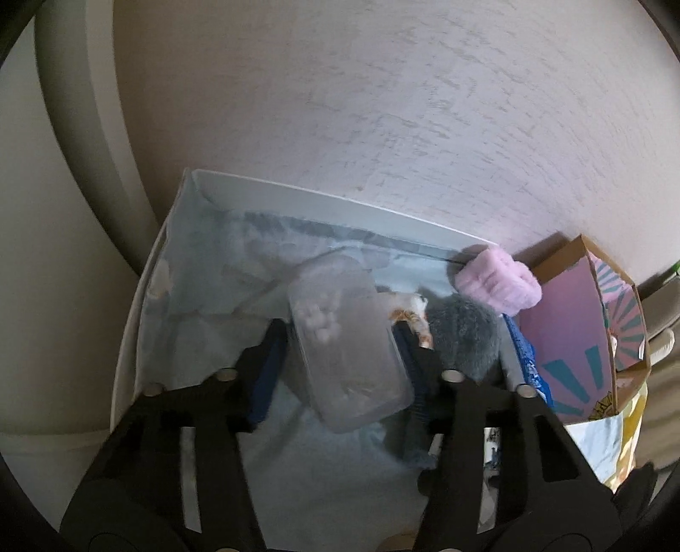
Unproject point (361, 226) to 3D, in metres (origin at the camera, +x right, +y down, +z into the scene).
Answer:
(0.018, -0.038, 0.205)

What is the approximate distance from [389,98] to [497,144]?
0.247ft

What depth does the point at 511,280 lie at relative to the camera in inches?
7.39

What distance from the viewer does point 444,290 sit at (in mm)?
218

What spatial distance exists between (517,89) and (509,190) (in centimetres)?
7.9

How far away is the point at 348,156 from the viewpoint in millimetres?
157

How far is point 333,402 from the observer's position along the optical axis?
0.106 metres

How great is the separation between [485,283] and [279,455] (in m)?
0.208

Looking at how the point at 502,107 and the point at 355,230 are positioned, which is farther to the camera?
the point at 355,230

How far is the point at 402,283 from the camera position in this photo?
0.685 feet

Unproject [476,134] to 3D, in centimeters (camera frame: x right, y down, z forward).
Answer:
(8.4, -8.6, 12.8)

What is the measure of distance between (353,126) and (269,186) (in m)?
0.074

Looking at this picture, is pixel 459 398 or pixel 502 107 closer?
pixel 459 398

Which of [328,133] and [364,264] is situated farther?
[364,264]

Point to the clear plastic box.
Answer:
(348,339)

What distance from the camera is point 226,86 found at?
112 mm

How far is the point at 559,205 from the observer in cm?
15.3

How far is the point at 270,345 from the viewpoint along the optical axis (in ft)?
0.310
